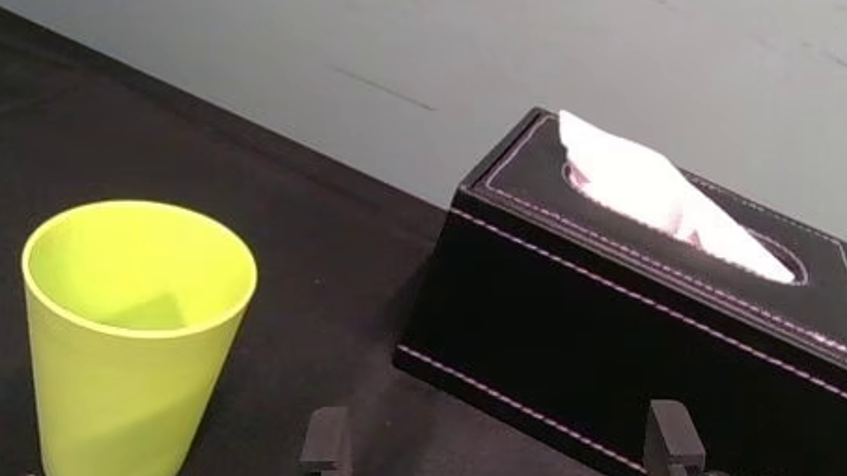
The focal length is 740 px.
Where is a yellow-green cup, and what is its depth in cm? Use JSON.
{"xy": [138, 286], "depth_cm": 24.1}
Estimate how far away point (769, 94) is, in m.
0.607
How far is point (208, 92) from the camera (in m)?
0.798
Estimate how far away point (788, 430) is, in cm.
27.2
